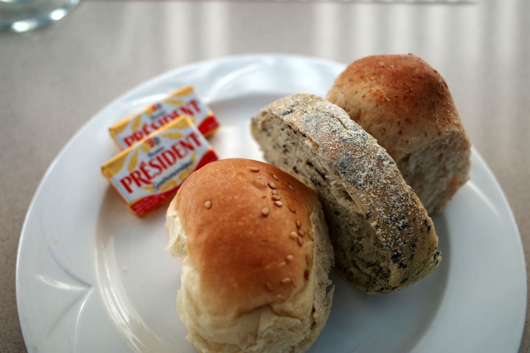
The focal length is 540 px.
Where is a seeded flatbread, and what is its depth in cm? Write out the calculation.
Pixel: (351, 192)
Opposite edges: (280, 100), (419, 278)
Apparent size = √((419 - 280)² + (278 - 100)²) = 226 px
True size ≈ 8.9 cm
Depth = focal length × true size / apparent size = 540 × 8.9 / 226 = 21.3 cm
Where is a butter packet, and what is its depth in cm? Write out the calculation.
Pixel: (158, 164)
Opposite edges: (118, 193), (202, 135)
Apparent size = √((202 - 118)² + (193 - 135)²) = 102 px
True size ≈ 5.0 cm
Depth = focal length × true size / apparent size = 540 × 5.0 / 102 = 26.5 cm
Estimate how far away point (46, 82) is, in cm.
32.9
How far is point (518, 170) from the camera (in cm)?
29.0
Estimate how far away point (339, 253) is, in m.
0.239
